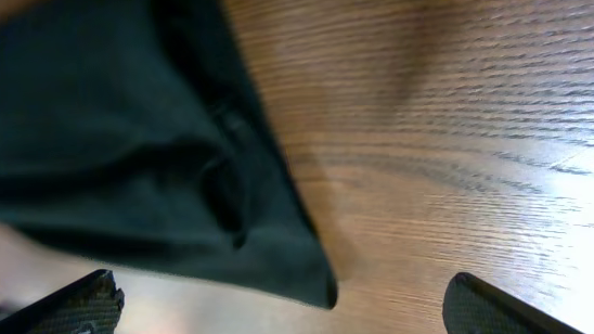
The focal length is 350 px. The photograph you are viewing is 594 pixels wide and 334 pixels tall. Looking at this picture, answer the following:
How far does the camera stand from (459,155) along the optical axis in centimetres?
12.5

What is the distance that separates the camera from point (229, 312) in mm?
276

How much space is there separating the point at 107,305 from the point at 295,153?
0.297 ft

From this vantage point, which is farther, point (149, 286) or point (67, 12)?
point (149, 286)

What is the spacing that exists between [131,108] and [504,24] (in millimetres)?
149

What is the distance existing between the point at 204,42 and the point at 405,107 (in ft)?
0.26

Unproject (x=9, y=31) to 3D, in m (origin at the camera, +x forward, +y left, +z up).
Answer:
(0.173, 0.150, 0.070)

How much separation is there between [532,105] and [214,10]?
0.11 m

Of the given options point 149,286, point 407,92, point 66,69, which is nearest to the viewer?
point 407,92

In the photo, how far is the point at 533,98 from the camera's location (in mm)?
106

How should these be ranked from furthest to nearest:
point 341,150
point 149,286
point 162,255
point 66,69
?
point 149,286
point 162,255
point 66,69
point 341,150

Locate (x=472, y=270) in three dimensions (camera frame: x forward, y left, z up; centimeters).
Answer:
(15.5, -7.5, -4.4)

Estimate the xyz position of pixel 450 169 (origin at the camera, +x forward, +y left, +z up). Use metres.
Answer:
(0.130, -0.056, -0.001)

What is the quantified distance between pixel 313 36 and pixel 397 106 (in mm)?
38

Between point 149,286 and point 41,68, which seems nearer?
point 41,68

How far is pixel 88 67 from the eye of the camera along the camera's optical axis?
0.517 feet

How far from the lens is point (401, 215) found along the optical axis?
151 mm

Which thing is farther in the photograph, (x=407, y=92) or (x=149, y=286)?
(x=149, y=286)

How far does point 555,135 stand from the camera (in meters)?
0.11

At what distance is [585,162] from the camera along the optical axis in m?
0.11

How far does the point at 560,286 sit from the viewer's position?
142 millimetres

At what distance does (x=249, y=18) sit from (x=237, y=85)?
0.03 metres

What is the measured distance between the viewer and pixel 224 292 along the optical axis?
0.26 meters
